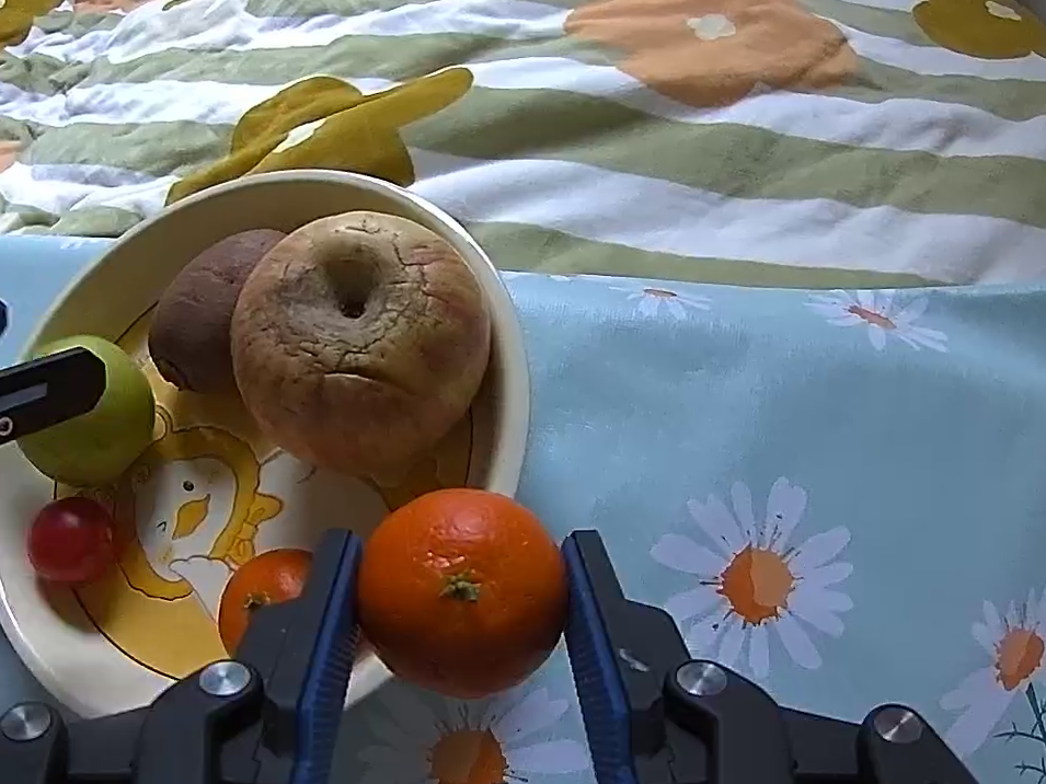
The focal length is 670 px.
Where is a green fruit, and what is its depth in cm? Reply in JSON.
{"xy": [79, 452], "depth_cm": 19.5}
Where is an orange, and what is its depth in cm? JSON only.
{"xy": [462, 595], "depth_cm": 9.8}
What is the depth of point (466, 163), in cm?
52.2
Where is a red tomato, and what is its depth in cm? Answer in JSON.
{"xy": [72, 545], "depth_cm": 18.8}
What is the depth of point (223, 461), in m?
0.220
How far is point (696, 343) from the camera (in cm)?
21.7
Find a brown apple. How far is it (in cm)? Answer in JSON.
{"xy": [358, 333], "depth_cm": 16.2}
